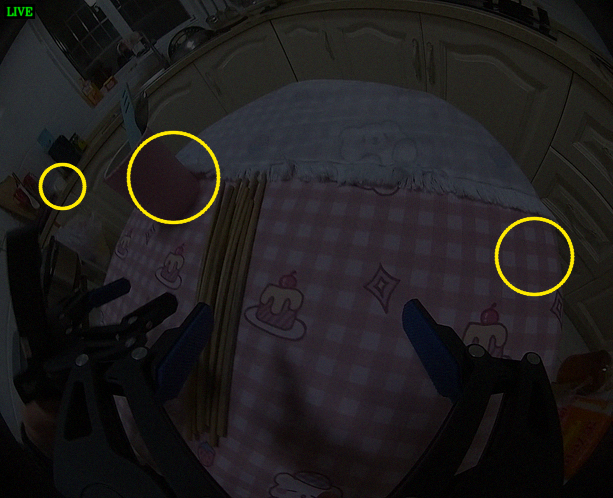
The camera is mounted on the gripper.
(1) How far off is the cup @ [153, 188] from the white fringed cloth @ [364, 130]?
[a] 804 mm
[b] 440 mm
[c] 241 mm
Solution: [c] 241 mm
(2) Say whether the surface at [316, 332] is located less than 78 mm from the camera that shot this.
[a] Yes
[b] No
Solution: [b] No
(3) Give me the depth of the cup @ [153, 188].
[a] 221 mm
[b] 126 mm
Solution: [a] 221 mm
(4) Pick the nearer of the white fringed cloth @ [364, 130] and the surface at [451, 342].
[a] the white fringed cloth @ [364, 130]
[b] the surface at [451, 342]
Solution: [b] the surface at [451, 342]
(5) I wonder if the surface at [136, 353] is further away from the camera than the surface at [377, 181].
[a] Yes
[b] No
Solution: [b] No
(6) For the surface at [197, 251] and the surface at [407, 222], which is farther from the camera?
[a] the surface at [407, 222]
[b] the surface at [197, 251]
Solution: [b] the surface at [197, 251]
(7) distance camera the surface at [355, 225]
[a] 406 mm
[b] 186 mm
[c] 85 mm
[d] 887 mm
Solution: [b] 186 mm
